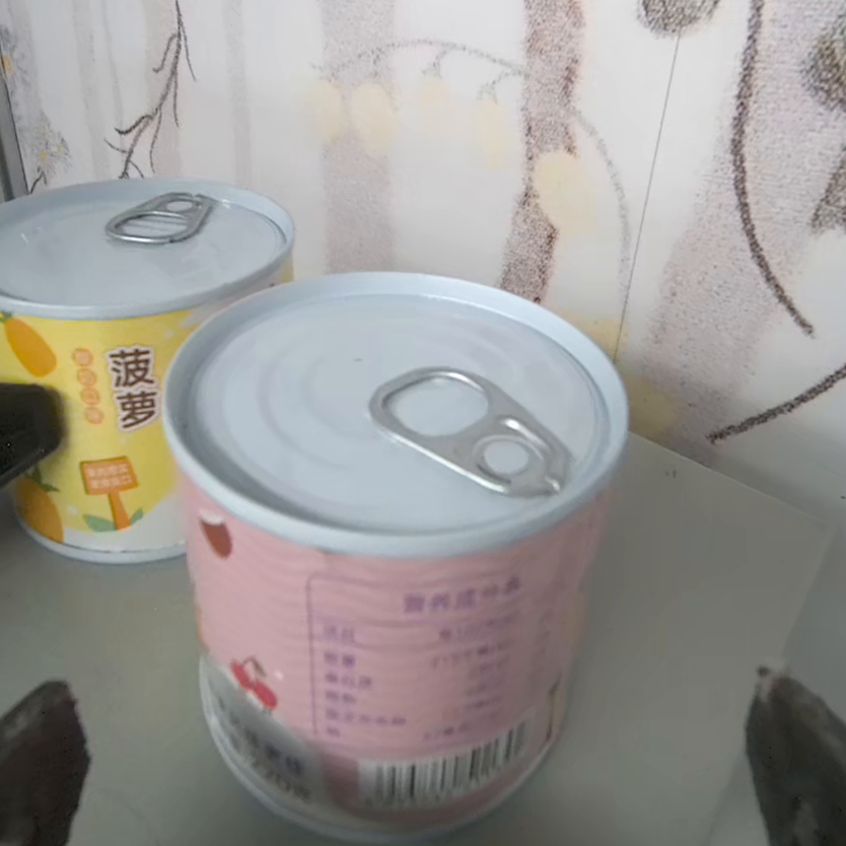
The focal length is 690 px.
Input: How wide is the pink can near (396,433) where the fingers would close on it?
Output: 6.1 cm.
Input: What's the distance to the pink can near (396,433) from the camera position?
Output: 10.5 cm.
